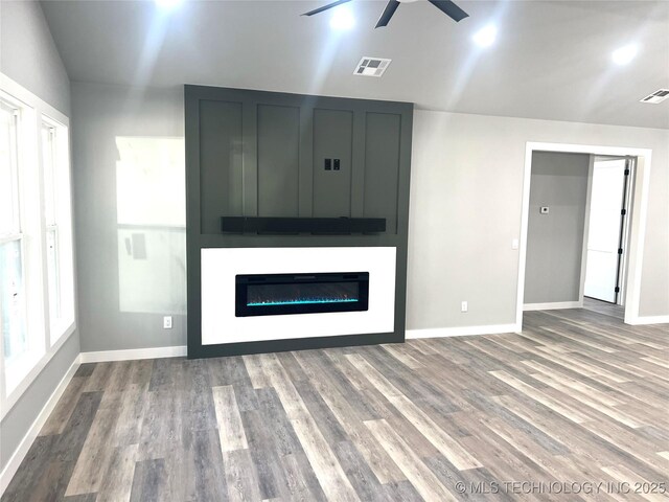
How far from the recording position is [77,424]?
3221mm

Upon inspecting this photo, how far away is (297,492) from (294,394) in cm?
128

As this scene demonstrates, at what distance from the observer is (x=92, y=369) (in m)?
4.25

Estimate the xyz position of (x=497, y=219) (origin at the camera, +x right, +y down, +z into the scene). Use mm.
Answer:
(1948, -382, 5594)

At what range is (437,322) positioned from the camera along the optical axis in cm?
551

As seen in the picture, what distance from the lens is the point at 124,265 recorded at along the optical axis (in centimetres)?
446

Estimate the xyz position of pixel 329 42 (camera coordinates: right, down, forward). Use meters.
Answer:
(-0.04, -1.72, 3.86)

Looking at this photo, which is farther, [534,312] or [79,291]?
[534,312]

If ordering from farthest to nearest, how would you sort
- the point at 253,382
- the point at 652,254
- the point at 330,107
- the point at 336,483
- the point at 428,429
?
the point at 652,254 > the point at 330,107 > the point at 253,382 > the point at 428,429 > the point at 336,483

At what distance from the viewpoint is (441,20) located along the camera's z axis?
3652 mm

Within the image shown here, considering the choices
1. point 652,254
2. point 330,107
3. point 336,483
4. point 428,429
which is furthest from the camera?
point 652,254

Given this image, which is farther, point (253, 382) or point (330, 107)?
point (330, 107)

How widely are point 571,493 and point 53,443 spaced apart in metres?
3.10

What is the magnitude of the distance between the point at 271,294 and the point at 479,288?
8.30 ft

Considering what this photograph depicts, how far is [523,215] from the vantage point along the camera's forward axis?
224 inches

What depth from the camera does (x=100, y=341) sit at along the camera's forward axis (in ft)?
14.6

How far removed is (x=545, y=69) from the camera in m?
4.52

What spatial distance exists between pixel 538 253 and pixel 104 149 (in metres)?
5.94

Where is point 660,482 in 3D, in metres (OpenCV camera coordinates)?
(1.87, 1.33, 2.68)

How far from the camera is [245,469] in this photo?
2725 millimetres

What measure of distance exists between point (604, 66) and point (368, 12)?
2.61 m

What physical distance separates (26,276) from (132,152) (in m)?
1.68

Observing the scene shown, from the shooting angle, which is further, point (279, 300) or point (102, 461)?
point (279, 300)
